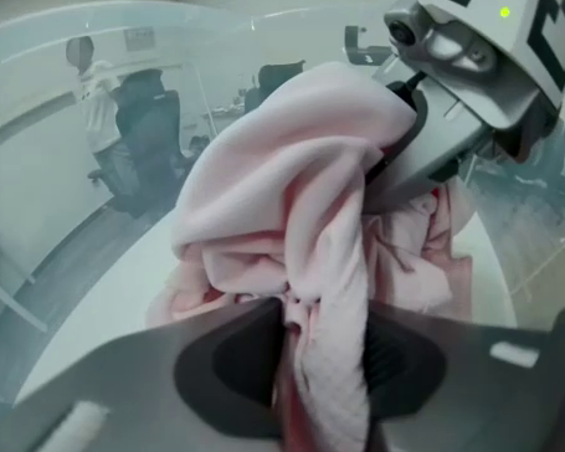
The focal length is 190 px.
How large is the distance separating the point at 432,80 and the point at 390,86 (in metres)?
0.03

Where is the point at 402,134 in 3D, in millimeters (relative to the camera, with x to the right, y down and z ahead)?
(72, -54, 90)

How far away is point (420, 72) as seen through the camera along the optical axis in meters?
0.07

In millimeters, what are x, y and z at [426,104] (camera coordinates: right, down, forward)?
(77, -65, 71)

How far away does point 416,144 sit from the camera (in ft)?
0.26

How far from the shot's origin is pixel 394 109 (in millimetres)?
82

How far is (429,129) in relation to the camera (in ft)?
0.24

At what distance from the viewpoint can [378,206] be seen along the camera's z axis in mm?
115

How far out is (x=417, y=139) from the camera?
7.9 cm

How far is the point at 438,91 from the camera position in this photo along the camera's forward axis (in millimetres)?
63

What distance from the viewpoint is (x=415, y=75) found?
0.240 ft

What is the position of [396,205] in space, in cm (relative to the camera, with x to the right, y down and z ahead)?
(7.6, -1.3, 11.1)

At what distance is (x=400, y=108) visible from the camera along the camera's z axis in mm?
82
